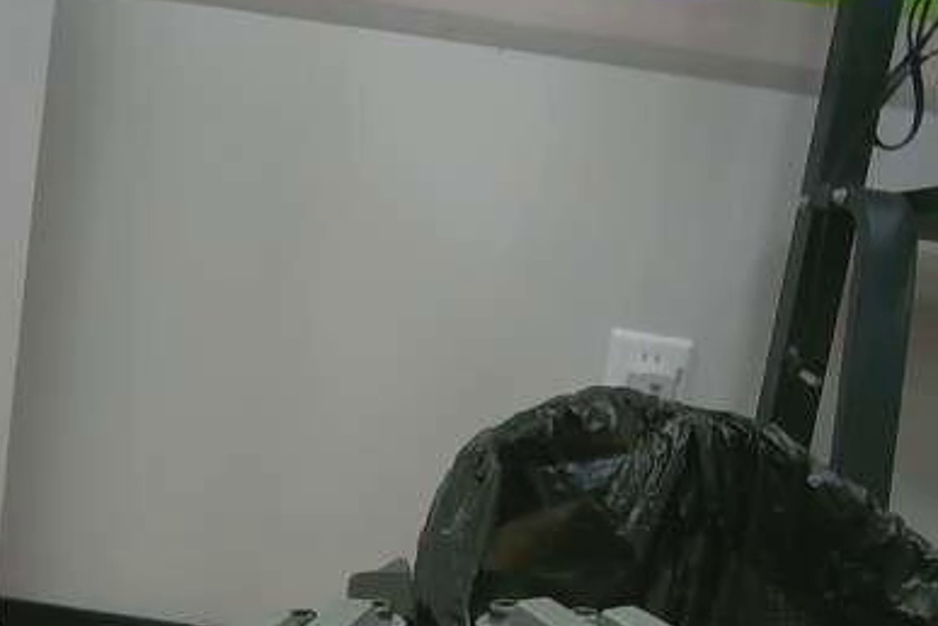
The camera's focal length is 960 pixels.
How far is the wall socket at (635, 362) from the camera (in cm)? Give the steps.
Physical size ≈ 8.3 cm
Opposite edges: (606, 358), (688, 370)
Size in the image = √((688 - 606)² + (370 - 358)²) = 83 px
Depth = focal length × physical size / size in the image = 960 × 8.3 / 83 = 96.0 cm
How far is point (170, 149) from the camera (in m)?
0.942
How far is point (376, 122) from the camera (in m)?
0.936
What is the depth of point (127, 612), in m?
1.003
